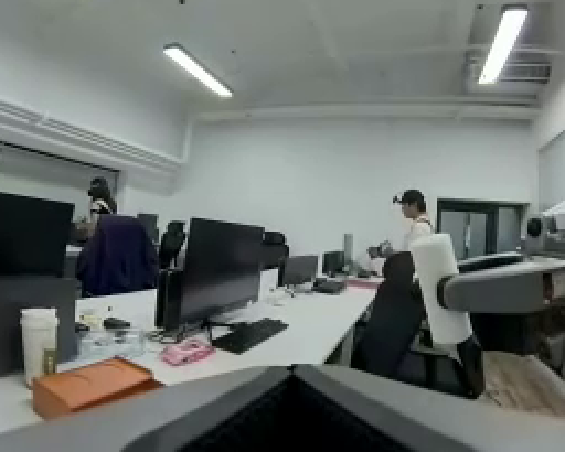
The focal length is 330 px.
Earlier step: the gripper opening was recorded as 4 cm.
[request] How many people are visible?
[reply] Two people are visible.
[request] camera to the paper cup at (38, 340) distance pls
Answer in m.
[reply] Approx. 0.68m.
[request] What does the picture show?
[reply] It shows a white-walled office with monitors and clutter on long white desks, chairs, and people in the background.
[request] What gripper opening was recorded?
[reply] 4 cm
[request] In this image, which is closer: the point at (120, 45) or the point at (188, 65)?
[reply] The point at (188, 65).
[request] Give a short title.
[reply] Office with desks and monitors
